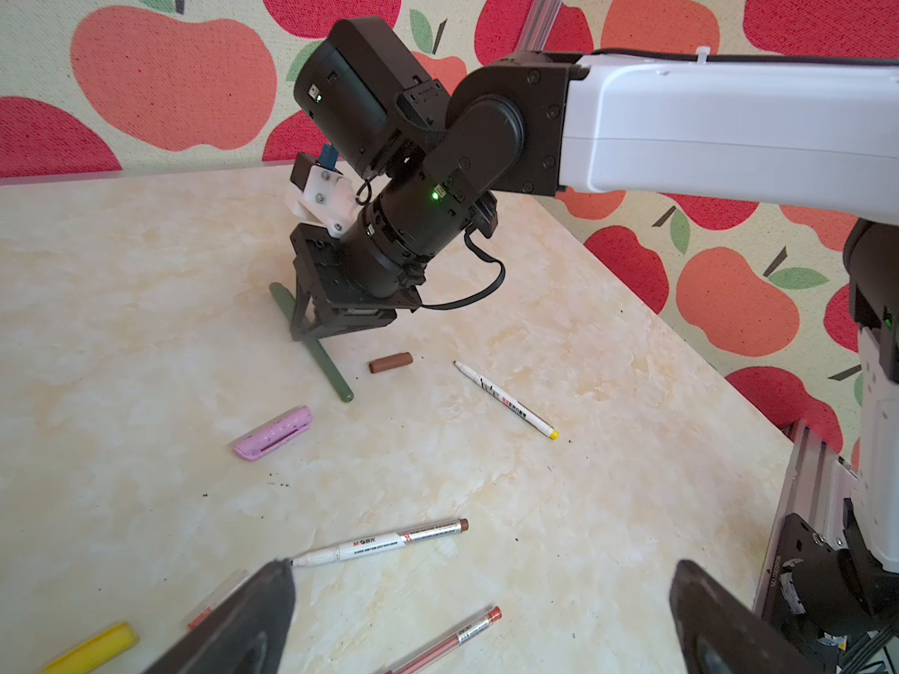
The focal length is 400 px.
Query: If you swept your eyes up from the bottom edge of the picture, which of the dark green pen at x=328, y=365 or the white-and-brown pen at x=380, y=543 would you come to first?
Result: the white-and-brown pen
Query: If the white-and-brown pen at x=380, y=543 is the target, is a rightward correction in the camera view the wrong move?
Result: yes
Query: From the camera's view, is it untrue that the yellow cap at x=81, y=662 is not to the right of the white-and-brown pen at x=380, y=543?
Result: no
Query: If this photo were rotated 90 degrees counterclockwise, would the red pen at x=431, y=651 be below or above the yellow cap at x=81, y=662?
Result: above
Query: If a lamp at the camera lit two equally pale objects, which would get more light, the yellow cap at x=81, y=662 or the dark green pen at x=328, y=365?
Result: the yellow cap
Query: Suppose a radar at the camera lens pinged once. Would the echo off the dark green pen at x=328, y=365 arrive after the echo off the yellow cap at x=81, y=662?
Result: yes
